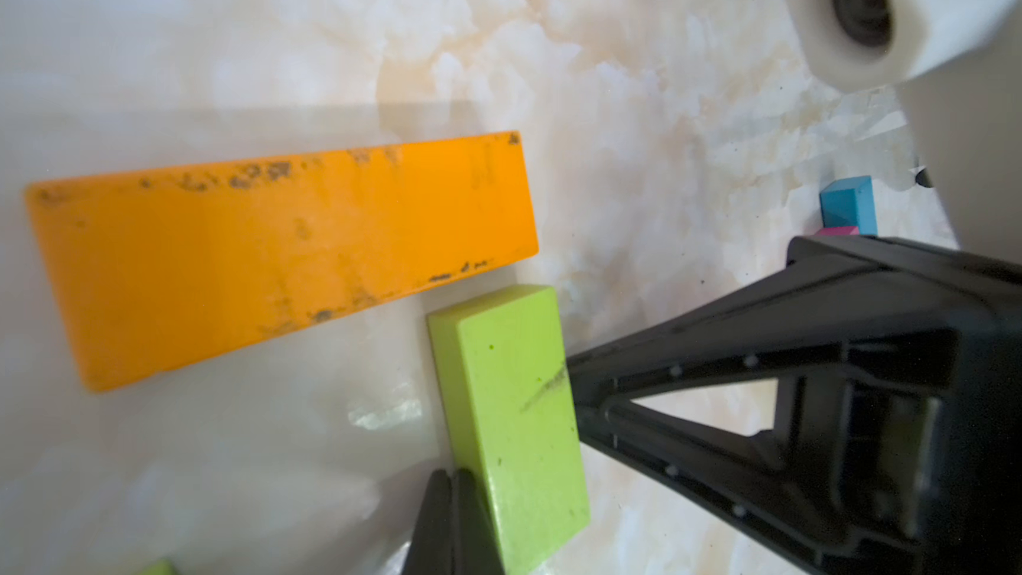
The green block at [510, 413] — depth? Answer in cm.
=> 8.8 cm.
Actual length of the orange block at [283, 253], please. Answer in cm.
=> 8.5 cm.
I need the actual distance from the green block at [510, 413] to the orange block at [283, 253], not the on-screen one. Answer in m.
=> 0.056 m.
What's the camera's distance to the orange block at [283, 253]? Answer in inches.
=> 2.6 in.
